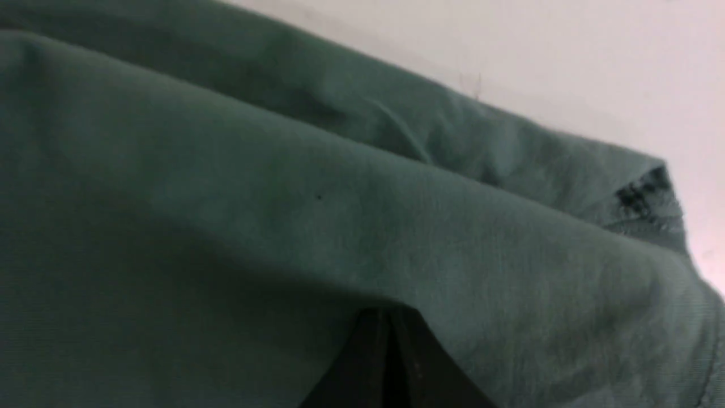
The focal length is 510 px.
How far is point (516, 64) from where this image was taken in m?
0.15

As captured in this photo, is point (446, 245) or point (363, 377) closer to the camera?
point (363, 377)

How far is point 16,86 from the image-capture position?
10.9cm

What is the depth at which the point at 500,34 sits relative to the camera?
6.01 inches

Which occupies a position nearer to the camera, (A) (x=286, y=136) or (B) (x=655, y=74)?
(A) (x=286, y=136)

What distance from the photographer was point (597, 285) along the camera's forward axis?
0.439 feet

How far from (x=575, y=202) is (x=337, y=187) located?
0.230 ft

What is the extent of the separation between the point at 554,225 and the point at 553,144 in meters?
0.02

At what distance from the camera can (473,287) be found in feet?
0.40

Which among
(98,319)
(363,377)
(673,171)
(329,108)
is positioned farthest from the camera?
(673,171)

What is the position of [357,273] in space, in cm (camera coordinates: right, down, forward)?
(-0.4, 1.3, 11.5)

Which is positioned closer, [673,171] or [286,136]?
[286,136]

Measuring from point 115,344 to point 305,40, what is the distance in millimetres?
83

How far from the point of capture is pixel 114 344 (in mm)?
106

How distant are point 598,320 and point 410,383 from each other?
0.236ft

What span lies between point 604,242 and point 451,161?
1.82 inches

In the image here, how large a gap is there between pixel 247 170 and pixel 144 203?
0.02 metres

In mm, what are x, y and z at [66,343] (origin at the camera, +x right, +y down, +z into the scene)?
(-62, 26, 104)

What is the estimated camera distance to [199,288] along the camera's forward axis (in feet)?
0.36

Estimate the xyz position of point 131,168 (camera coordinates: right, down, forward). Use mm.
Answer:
(-51, -10, 109)

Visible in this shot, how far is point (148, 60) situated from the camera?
125 millimetres

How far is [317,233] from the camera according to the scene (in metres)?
0.11

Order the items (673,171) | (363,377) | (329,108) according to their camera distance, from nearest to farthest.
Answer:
(363,377), (329,108), (673,171)
